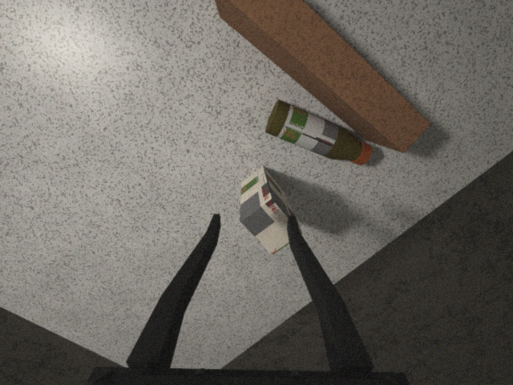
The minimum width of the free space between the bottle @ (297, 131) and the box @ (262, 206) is 5 cm.
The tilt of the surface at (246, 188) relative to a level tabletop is 90 degrees.
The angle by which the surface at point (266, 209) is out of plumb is 90 degrees.
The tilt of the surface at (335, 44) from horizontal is 0 degrees.
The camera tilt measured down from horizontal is 68 degrees.
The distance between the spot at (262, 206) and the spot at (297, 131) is 11 cm.
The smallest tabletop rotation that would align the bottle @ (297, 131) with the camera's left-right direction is 22 degrees.
